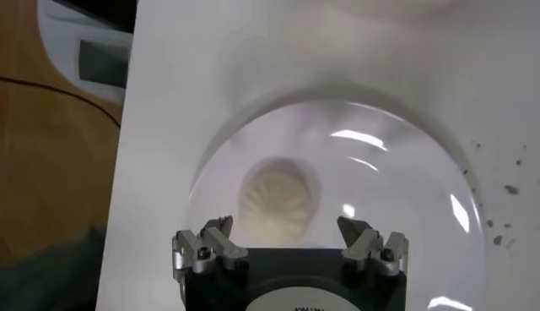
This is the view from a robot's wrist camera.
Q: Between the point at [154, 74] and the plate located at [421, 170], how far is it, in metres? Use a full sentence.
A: The real-world distance between the plate located at [421, 170] and the point at [154, 74] is approximately 0.316 m.
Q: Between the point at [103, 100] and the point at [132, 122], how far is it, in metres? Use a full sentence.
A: The real-world distance between the point at [132, 122] and the point at [103, 100] is approximately 0.727 m.
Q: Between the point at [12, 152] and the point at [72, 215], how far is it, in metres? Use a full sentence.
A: The real-world distance between the point at [72, 215] and the point at [12, 152] is approximately 0.372 m.
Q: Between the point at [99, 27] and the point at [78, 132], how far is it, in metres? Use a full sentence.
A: The real-world distance between the point at [78, 132] and the point at [99, 27] is approximately 0.495 m.
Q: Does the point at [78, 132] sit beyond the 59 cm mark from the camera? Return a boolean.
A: true
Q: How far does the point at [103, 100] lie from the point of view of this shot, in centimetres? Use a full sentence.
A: The distance from the camera to the point at [103, 100] is 92.0 cm.
